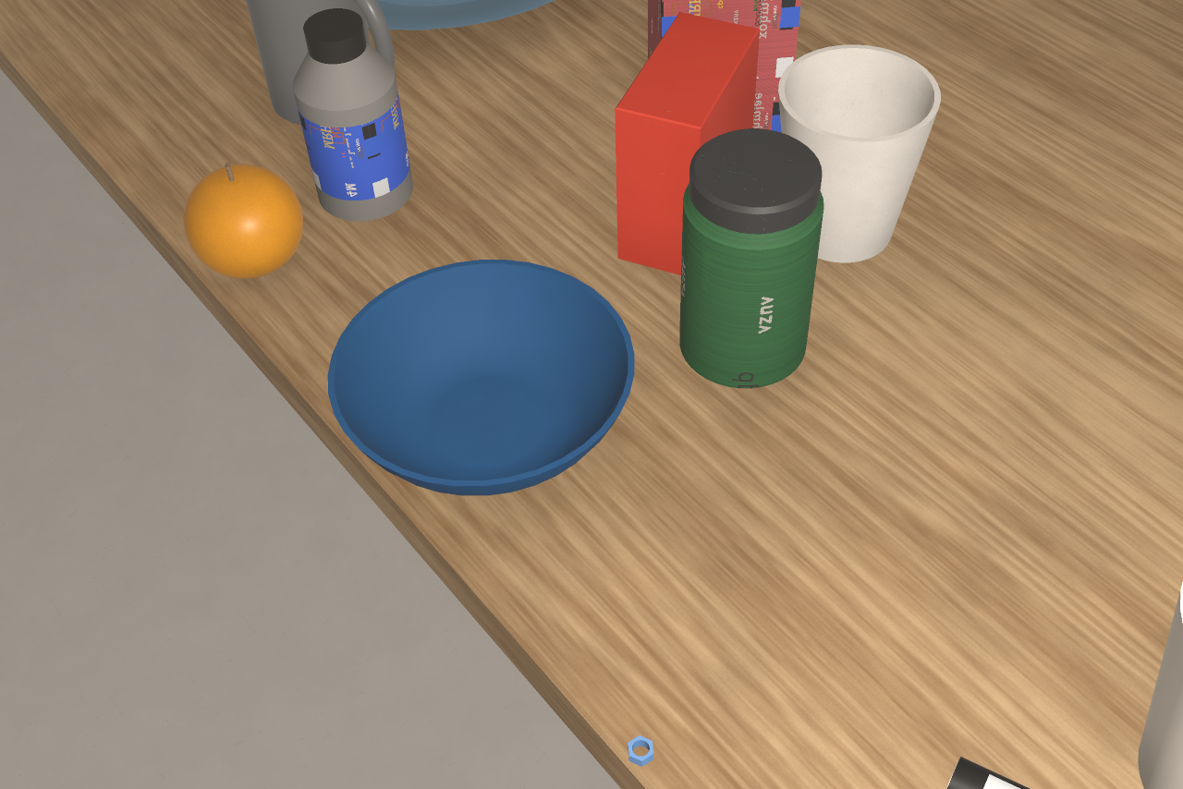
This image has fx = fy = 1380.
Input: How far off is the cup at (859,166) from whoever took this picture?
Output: 66.6 cm
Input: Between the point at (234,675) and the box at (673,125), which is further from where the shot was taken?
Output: the point at (234,675)
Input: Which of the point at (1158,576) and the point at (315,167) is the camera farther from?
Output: the point at (315,167)
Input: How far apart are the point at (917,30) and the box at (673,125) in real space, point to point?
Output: 28.6 cm
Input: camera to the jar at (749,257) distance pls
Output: 59.8 cm
